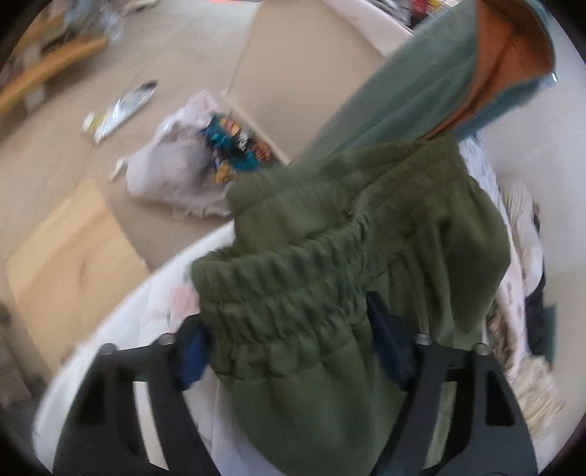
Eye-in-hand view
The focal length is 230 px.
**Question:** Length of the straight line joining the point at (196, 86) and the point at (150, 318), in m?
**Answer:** 0.897

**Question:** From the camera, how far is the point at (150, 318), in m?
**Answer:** 0.124

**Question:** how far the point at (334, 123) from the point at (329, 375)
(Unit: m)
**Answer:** 0.203

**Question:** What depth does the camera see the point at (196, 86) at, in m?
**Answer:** 0.685

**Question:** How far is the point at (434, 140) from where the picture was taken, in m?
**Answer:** 0.118

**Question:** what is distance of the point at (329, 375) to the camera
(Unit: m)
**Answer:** 0.080

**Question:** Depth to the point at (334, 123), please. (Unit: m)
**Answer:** 0.195

